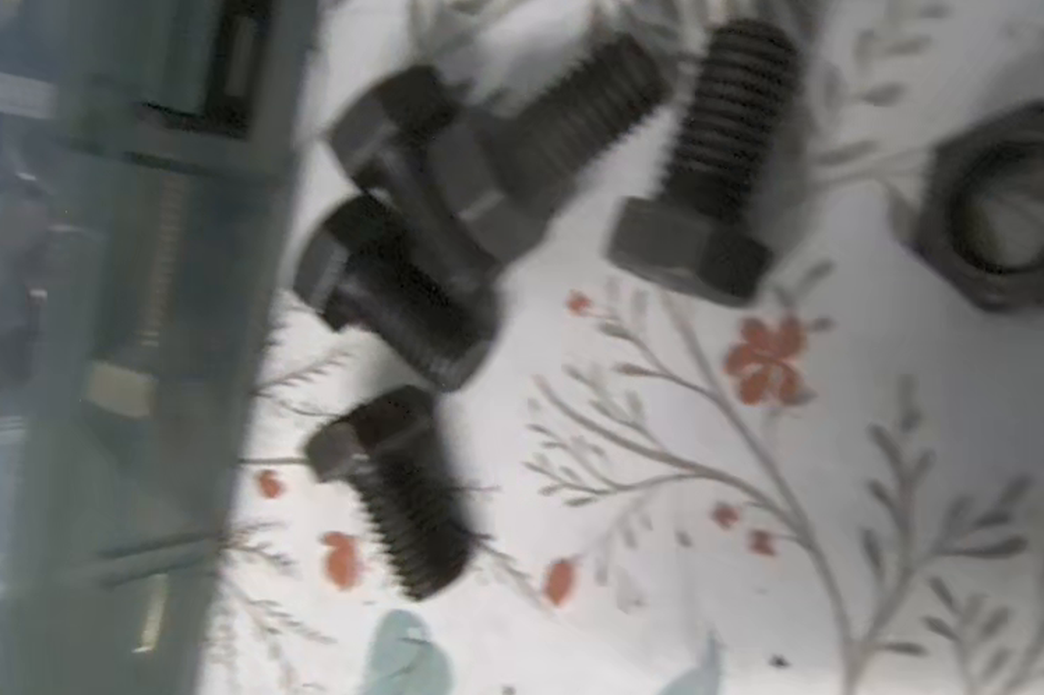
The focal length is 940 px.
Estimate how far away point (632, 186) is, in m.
0.149
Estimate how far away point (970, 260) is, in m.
0.114
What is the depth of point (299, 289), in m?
0.165
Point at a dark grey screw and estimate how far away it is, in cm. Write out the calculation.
Pixel: (380, 448)
Endpoints: (357, 408), (457, 575)
Apparent span = √((457 - 357)² + (575 - 408)²) = 195 px
Real span ≈ 3.3 cm
Depth = focal length · real span / apparent span = 940 · 3.3 / 195 = 15.9 cm
